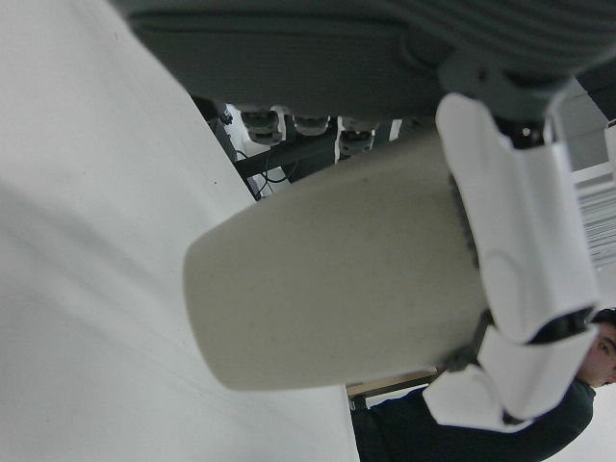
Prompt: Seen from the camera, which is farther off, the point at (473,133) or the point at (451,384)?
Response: The point at (451,384) is deeper.

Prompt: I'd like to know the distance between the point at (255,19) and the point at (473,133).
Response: About 4.0 cm, straight-line.

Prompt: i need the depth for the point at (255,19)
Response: Estimated at 7.2 cm.

